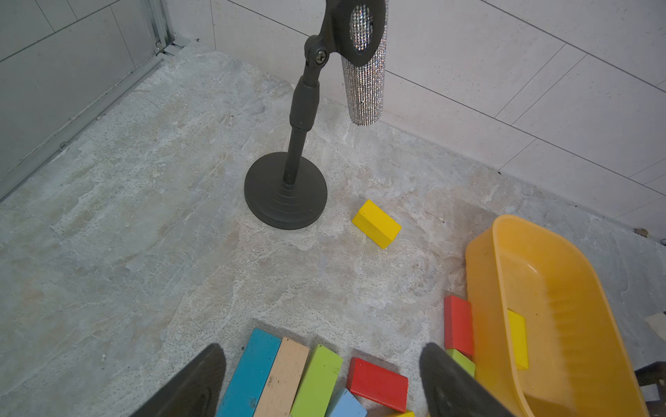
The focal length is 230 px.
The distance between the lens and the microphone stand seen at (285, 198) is 29.1 cm.
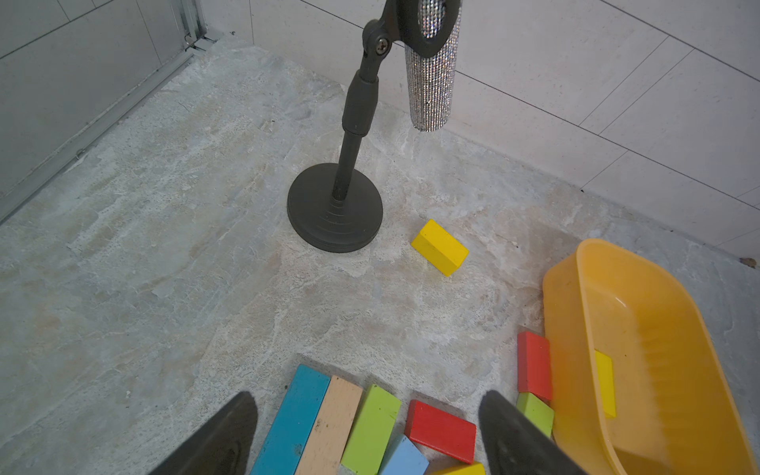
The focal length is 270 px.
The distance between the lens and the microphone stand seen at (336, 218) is 28.7 cm.
